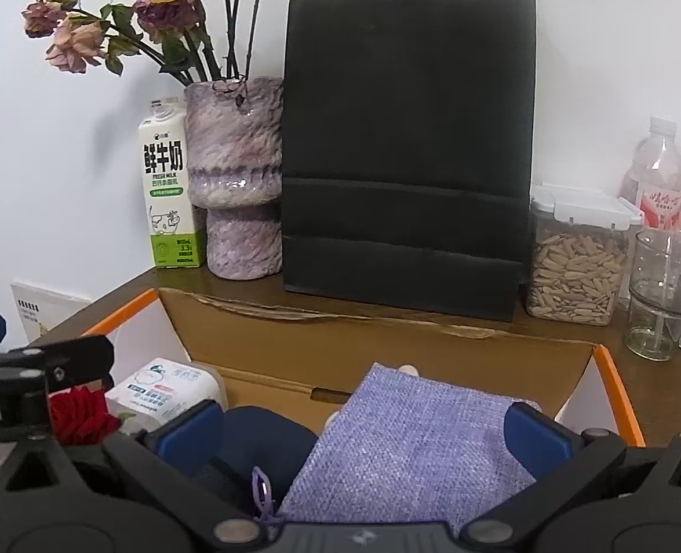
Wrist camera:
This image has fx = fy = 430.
The front-to-back separation from the point at (635, 428) back to the point at (37, 250) is 71 centimetres.
The front-to-back separation from the point at (459, 366) back to the point at (625, 345) is 9 centimetres.
The front-to-back separation from the point at (501, 35) back to the point at (111, 20) is 9 centimetres.
The camera sees the point at (331, 488) at a depth of 15 centimetres.
Going straight from the point at (111, 20) to the point at (635, 428) covers 63 centimetres.
The 3D distance between the point at (331, 488) and the point at (501, 35) comes to 37 centimetres.
